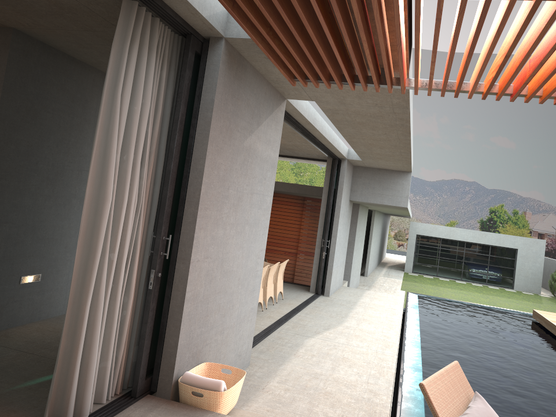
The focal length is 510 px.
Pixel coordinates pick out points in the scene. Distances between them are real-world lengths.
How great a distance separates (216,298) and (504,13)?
3.43 meters

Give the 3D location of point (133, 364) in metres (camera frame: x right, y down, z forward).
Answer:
(-1.17, 1.26, 4.25)

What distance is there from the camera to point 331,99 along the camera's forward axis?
595cm

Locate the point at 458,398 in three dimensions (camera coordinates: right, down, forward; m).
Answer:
(1.05, 1.09, 3.07)

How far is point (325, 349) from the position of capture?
24.7 ft

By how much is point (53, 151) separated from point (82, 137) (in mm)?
504

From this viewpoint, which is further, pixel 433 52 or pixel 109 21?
pixel 109 21

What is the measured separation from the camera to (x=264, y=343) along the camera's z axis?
7384 millimetres

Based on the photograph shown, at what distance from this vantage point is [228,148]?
4618 mm

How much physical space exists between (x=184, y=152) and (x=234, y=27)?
1.13 metres

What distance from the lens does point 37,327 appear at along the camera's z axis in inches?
217

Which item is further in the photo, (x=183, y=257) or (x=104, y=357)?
(x=183, y=257)

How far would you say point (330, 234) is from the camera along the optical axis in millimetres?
12288

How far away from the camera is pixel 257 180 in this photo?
18.3 feet

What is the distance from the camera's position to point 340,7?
9.31 feet

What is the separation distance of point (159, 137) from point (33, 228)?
7.18ft

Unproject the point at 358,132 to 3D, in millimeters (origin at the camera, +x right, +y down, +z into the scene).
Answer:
(1283, -1210, 8036)

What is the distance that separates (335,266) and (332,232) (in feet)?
2.96

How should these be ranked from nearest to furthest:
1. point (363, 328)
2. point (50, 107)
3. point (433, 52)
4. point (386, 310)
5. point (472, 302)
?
point (433, 52)
point (50, 107)
point (363, 328)
point (386, 310)
point (472, 302)

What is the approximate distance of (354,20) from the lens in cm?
342

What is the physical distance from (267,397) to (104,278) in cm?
251

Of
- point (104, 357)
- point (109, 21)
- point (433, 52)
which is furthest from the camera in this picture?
point (109, 21)

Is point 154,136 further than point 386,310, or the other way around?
point 386,310
